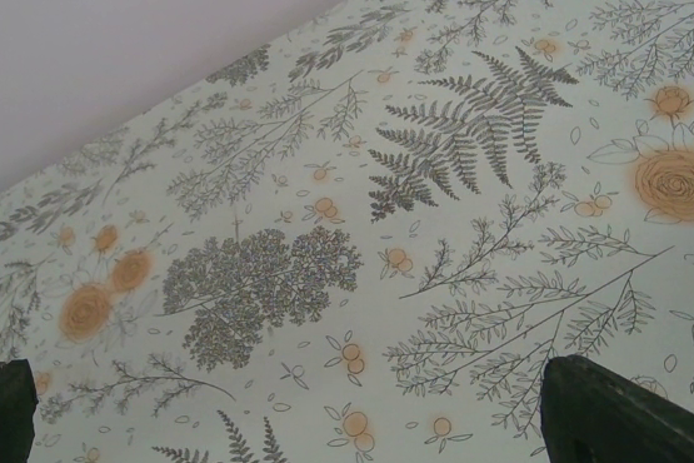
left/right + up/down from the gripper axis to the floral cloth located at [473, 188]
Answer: 11.3 cm to the right, 6.1 cm down
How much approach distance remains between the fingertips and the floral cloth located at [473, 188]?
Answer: 22.3 cm
